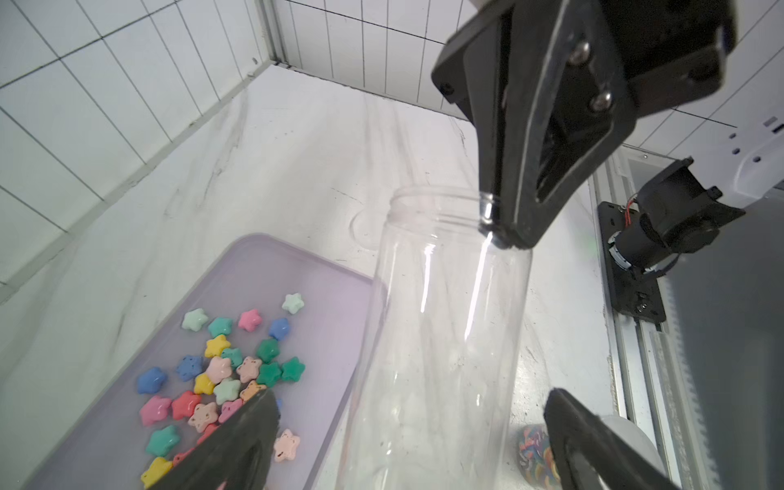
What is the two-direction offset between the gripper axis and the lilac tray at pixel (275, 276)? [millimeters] left by 163 and down by 100
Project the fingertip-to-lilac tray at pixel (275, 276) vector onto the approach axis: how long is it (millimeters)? 230
